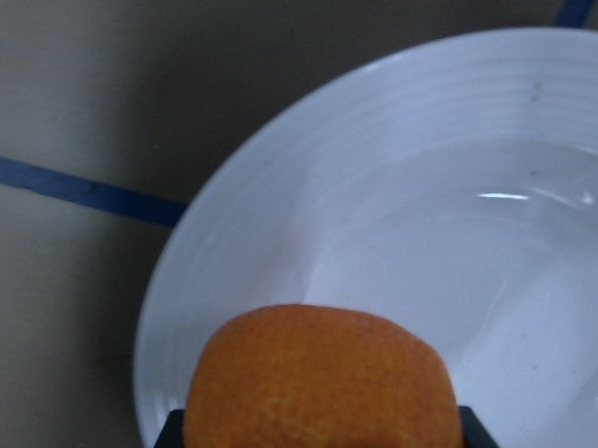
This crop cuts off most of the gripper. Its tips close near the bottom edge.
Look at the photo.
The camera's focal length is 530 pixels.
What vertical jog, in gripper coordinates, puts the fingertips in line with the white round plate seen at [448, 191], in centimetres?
7.1 cm up

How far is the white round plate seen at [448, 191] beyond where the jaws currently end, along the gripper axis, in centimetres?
2.2 cm

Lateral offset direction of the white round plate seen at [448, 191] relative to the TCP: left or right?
Right

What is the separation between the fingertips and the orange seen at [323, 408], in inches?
1.8 in

